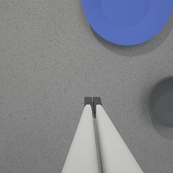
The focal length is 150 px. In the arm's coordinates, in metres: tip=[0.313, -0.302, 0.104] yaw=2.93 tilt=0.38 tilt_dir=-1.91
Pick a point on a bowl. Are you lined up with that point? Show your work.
Bowl: pixel (172, 101)
Going straight down, the gripper lands at: (82, 85)
Error right in the image ≈ 0.167 m
Error up in the image ≈ -0.030 m
Image right, in the arm's axes = (cos(yaw), sin(yaw)) = (cos(2.93), sin(2.93)) = (-0.978, 0.210)
Image up, in the arm's axes = (-sin(yaw), cos(yaw)) = (-0.210, -0.978)
Move = error right · image right + error up · image up = 0.167 · (-0.978, 0.210) + (-0.030) · (-0.210, -0.978) = (-0.157, 0.064) m
Target = tip + move = (0.313, -0.302) + (-0.157, 0.064) = (0.156, -0.238) m
Length of the move = √((-0.157)² + 0.064²) = 0.170 m
Lined up (within 0.02 m)? 0.170 ≥ 0.02, so no
